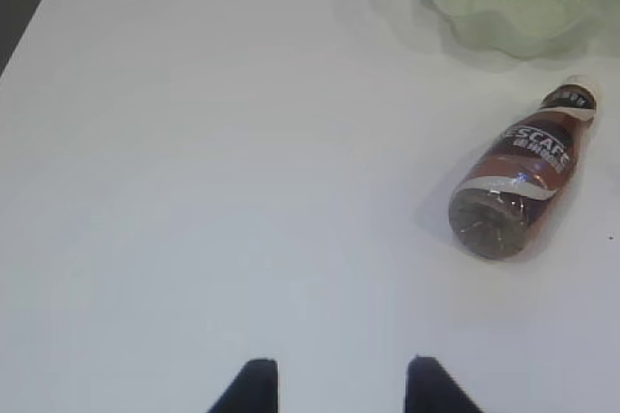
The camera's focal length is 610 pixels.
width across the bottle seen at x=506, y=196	5.3cm
